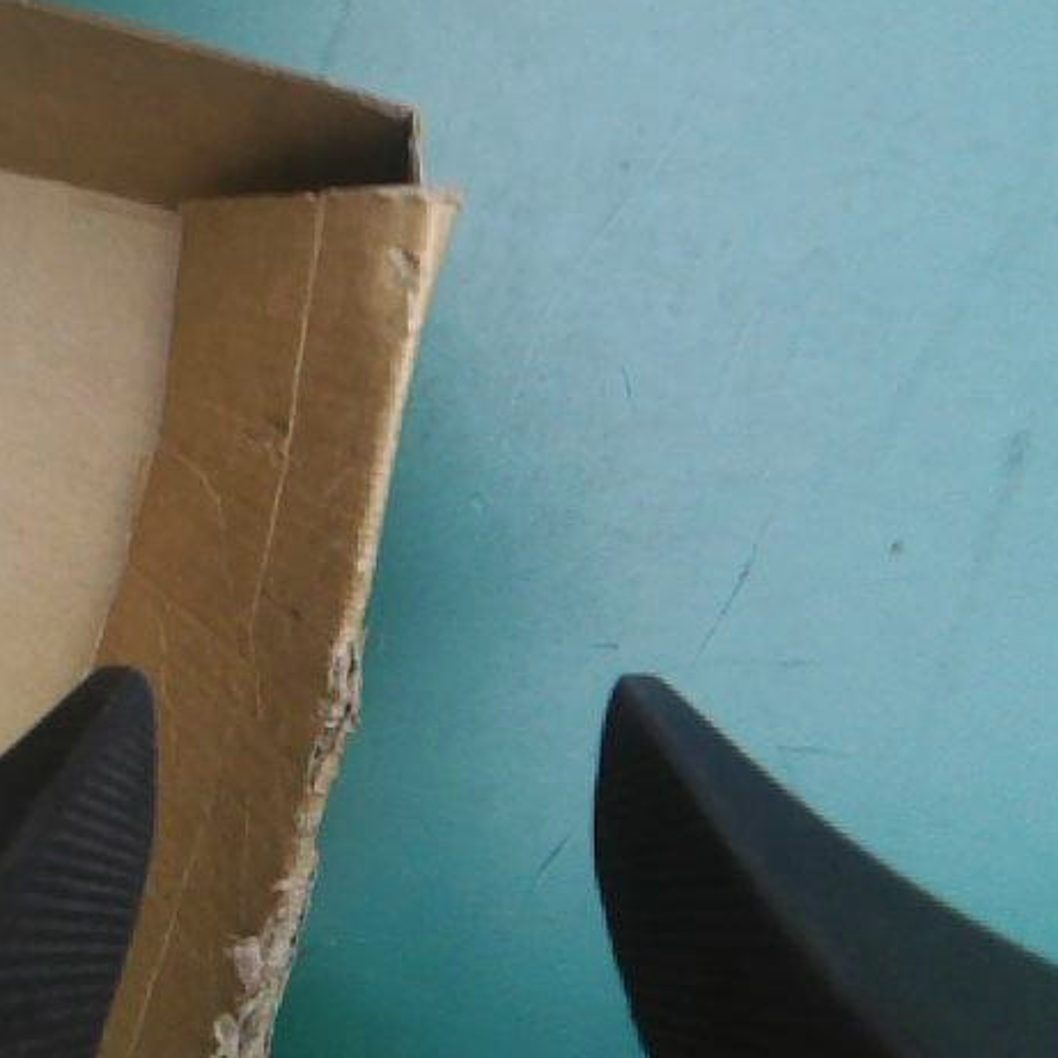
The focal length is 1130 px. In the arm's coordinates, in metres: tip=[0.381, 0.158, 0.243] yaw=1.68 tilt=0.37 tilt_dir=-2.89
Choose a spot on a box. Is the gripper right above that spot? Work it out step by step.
Box: pixel (30, 301)
Where the gripper would land: (399, 586)
Error right in the image ≈ -0.091 m
Error up in the image ≈ 0.067 m
Image right, in the arm's axes = (cos(yaw), sin(yaw)) = (cos(1.68), sin(1.68)) = (-0.109, 0.994)
Image up, in the arm's axes = (-sin(yaw), cos(yaw)) = (-0.994, -0.109)
Move = error right × image right + error up × image up = -0.091 × (-0.109, 0.994) + 0.067 × (-0.994, -0.109) = (-0.057, -0.098) m
New position = tip + move = (0.381, 0.158) + (-0.057, -0.098) = (0.324, 0.060) m
Distance to move = √((-0.057)² + (-0.098)²) = 0.113 m
Lined up (within 0.02 m)? 0.113 ≥ 0.02, so no
